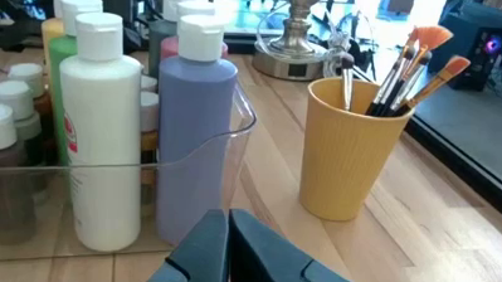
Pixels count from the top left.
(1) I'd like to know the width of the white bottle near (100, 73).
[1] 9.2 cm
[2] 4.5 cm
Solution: 2
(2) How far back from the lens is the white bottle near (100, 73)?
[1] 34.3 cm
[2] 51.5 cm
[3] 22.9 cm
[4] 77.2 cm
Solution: 3
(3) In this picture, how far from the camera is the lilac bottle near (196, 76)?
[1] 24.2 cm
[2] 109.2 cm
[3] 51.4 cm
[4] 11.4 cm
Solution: 1
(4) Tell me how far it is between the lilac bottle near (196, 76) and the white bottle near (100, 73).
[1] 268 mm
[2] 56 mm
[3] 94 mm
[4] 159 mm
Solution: 2
